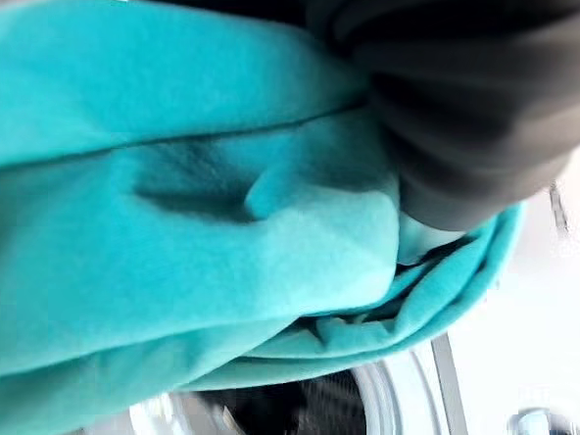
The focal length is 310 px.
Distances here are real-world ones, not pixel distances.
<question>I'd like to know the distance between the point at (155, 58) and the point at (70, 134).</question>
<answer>2.7 centimeters</answer>
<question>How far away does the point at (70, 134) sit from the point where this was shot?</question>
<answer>7.4 centimeters</answer>
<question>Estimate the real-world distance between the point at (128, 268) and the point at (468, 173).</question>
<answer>8.5 centimeters</answer>
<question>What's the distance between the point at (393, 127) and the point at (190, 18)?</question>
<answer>4.9 centimeters</answer>
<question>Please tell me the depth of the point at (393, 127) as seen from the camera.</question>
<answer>7.0 centimeters</answer>
